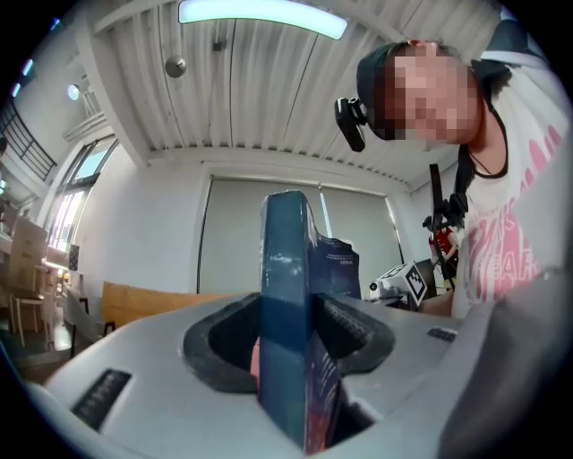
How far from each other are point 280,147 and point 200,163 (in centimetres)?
121.5

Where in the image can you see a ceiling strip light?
(261, 11)

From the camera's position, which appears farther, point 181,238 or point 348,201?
point 348,201

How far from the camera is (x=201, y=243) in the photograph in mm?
1459

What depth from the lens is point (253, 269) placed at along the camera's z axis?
58.45 inches

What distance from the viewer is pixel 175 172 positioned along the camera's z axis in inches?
59.47

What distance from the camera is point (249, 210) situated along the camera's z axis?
176.8cm

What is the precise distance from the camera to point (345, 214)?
2147mm

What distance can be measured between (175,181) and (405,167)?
4195mm

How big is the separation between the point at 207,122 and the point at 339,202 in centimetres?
230.3

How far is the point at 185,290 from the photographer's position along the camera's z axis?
1.052 metres

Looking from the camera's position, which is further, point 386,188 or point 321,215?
point 386,188

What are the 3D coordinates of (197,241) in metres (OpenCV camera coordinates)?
(-1.008, 0.131, 1.384)

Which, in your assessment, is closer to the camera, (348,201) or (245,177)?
(245,177)

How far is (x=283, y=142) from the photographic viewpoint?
180.9cm

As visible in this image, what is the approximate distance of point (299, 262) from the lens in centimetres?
9.8

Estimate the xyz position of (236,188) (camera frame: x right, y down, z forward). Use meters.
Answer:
(-0.719, -0.597, 1.867)

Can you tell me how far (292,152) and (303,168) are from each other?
326mm
